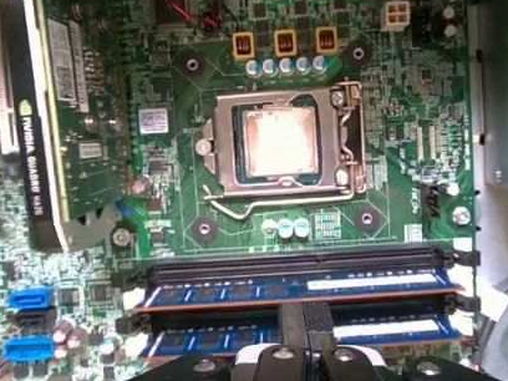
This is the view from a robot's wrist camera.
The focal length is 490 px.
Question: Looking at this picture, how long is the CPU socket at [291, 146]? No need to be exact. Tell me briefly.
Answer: Roughly 7 centimeters at its longest.

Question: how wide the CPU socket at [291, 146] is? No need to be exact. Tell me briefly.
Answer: I'd say 5 centimeters.

